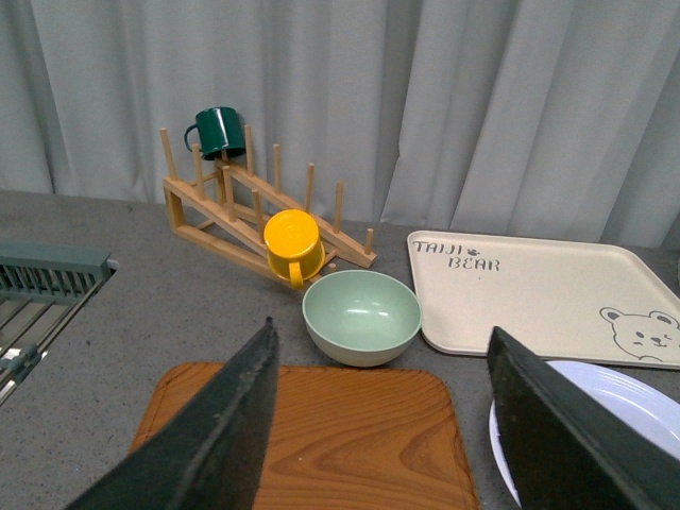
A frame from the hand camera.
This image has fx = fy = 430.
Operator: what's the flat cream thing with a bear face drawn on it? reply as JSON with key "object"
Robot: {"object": "tray"}
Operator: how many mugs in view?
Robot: two mugs
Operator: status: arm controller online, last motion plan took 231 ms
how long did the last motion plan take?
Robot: The last motion plan took 231 ms.
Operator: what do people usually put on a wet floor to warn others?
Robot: a wet floor sign
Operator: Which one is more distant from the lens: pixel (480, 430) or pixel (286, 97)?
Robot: Pixel (286, 97).
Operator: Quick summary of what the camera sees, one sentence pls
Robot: A grey tabletop in front of a grey curtain, with a wooden peg rack holding mugs, a pale green bowl, a brown wooden board, a cream tray and a white plate, with dark gripper fingers in the foreground.
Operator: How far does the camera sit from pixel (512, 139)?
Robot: About 0.647 metres.
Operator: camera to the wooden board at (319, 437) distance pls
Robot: About 0.394 metres.
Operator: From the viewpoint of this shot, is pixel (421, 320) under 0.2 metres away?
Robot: No.
